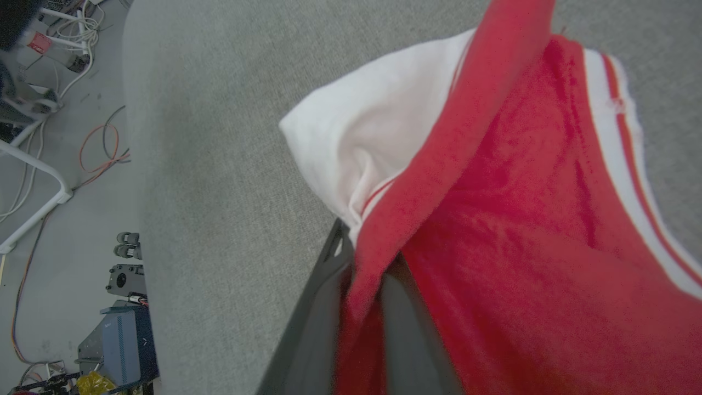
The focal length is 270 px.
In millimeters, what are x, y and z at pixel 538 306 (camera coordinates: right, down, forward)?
(71, 42, 99)

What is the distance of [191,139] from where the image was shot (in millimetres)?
196

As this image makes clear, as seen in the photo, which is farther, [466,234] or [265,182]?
[265,182]

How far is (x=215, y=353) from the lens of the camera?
0.150 meters

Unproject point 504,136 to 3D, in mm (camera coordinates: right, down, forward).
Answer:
(65, -25, 112)

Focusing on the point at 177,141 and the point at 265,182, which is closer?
the point at 265,182

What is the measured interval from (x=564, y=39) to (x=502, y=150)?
0.191 feet

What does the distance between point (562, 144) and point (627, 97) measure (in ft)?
0.105

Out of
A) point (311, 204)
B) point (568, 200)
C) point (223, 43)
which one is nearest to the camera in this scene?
point (568, 200)

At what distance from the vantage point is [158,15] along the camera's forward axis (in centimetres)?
25.9

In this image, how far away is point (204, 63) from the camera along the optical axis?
0.680 feet

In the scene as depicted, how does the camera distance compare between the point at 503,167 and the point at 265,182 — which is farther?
the point at 265,182

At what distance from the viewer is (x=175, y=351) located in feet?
0.546

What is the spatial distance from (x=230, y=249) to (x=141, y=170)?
0.133 meters

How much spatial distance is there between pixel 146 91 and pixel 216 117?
4.43 inches

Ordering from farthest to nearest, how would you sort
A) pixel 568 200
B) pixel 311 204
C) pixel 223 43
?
pixel 223 43
pixel 311 204
pixel 568 200

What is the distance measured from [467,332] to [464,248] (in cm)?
3.3

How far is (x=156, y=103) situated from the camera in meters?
0.228

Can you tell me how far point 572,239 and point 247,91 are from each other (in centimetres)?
19.3

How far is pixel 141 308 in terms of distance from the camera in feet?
1.438

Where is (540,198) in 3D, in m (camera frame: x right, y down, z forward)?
(0.078, 0.001, 0.109)

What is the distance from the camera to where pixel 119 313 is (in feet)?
1.449

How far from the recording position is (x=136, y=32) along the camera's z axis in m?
0.275
